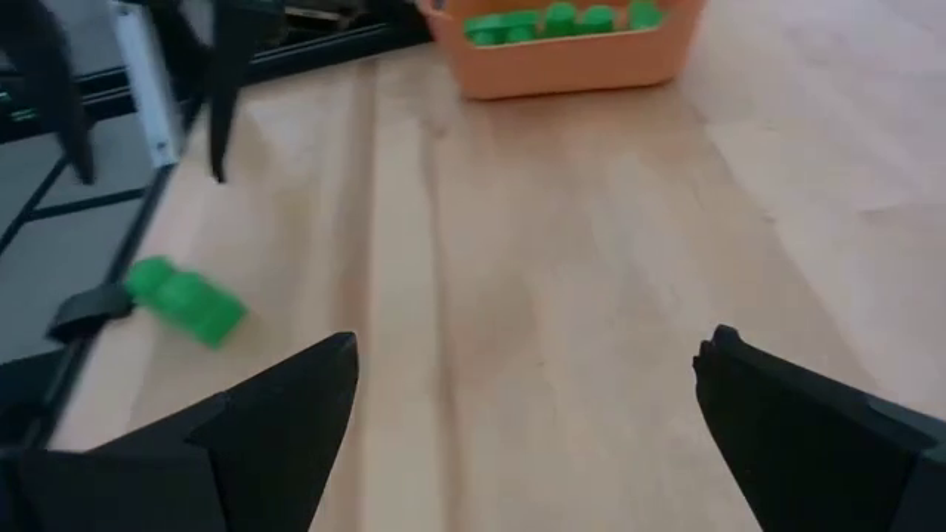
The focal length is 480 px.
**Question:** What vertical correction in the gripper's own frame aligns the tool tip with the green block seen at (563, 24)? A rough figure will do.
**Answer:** 10 cm up

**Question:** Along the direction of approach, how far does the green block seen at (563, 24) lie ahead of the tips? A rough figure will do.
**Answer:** 33 cm

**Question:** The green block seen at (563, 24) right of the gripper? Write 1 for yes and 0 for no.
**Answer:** 1

